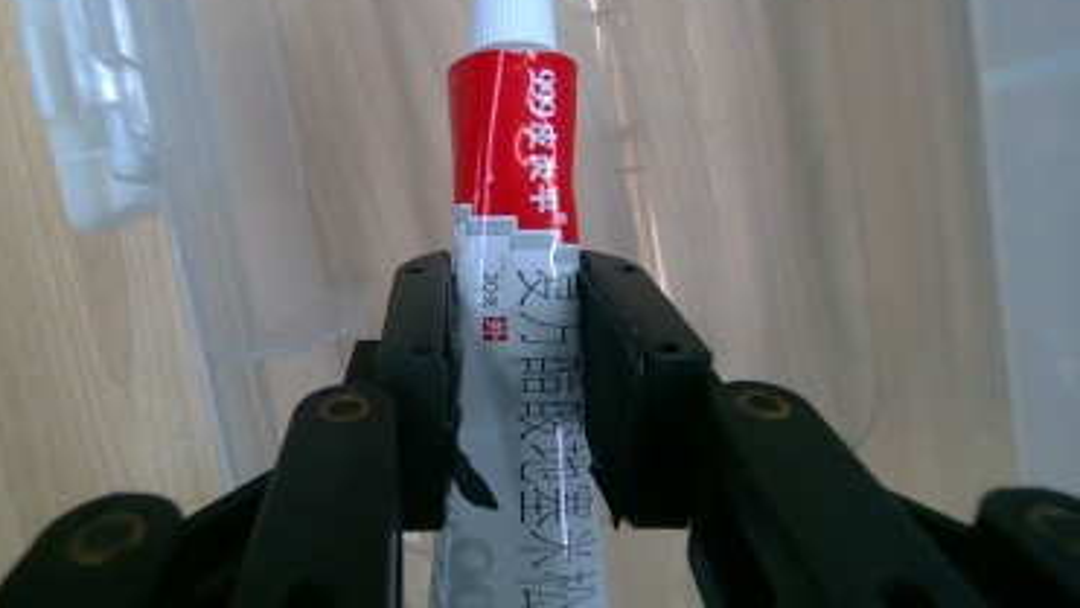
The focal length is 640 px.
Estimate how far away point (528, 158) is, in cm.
9.9
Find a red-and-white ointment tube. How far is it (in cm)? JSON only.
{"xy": [516, 557], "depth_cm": 9.0}
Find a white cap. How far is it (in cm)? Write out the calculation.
Location: (510, 10)
Opposite edges: (475, 0), (551, 0)
Apparent size = 551 - 475 = 76 px
True size: about 1.3 cm
Distance = focal length * true size / apparent size = 640 * 1.3 / 76 = 10.9 cm
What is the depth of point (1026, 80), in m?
0.209
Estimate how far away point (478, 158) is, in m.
0.100
